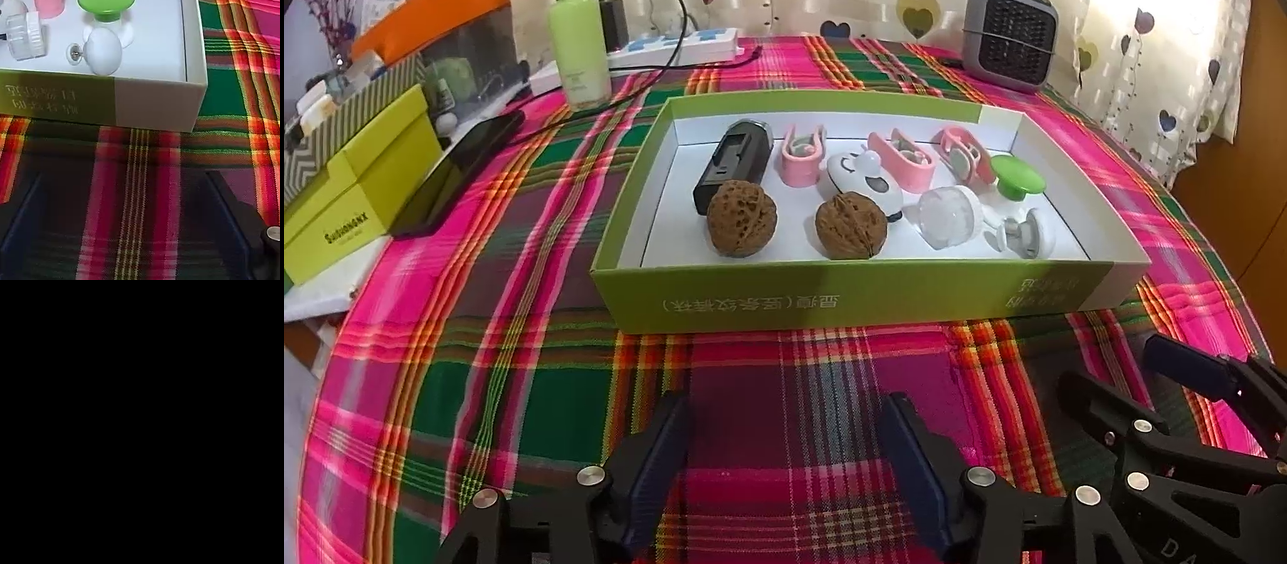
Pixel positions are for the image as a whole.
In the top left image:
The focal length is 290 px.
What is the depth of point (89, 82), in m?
0.116
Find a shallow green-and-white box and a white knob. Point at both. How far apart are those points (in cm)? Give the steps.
Shallow green-and-white box: at (29, 99), depth: about 13.0 cm
White knob: at (104, 52), depth: about 15.0 cm
Offset in the image plane: about 4.2 cm
Depth offset = 15.0 - 13.0 = 2.0 cm
Total distance = sqrt(offset in the image plane^2 + depth offset^2) = sqrt(4.2^2 + 2.0^2) = 4.7 cm
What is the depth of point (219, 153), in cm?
13.1
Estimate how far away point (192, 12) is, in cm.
16.1
